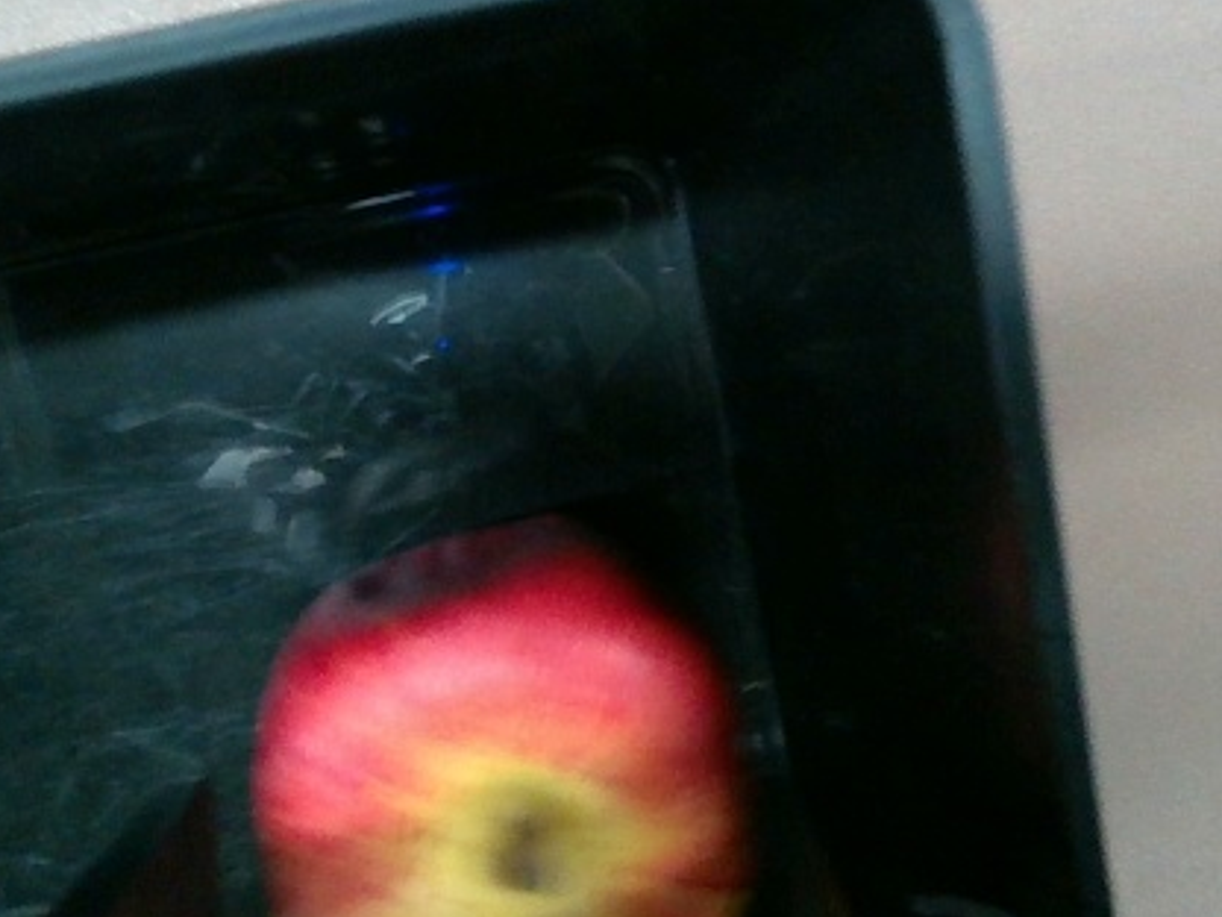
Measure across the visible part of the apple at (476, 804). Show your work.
Real span ≈ 5.7 cm
Edges: (260, 844), (734, 757)
Span in pixels = √((734 - 260)² + (844 - 757)²) = 482 px
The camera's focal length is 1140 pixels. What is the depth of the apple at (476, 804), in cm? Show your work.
Distance from the camera = focal length · real span / span in pixels = 1140 · 5.7 / 482 = 13.5 cm
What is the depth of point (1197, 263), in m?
0.20
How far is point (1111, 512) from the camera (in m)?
0.20
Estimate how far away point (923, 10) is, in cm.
9.9
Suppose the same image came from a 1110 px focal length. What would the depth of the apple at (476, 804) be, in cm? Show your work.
Distance from the camera = focal length · real span / span in pixels = 1110 · 5.7 / 482 = 13.1 cm
